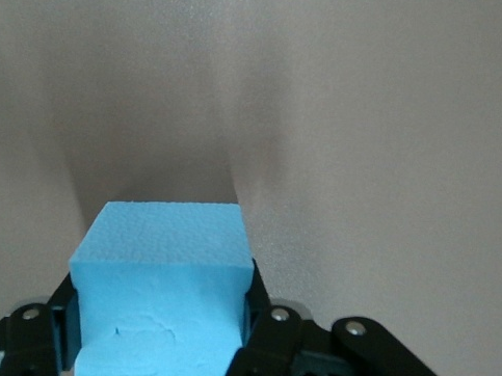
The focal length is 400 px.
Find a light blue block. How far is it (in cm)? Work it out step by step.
Position in the image: (161, 270)
Endpoints: (79, 293), (244, 293)
Span in the image = 244 − 79 = 165 px
Real span ≈ 5.4 cm
Depth = focal length × real span / span in the image = 400 × 5.4 / 165 = 13.1 cm
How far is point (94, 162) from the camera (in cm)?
18.1
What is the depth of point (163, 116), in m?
0.178
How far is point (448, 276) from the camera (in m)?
0.187
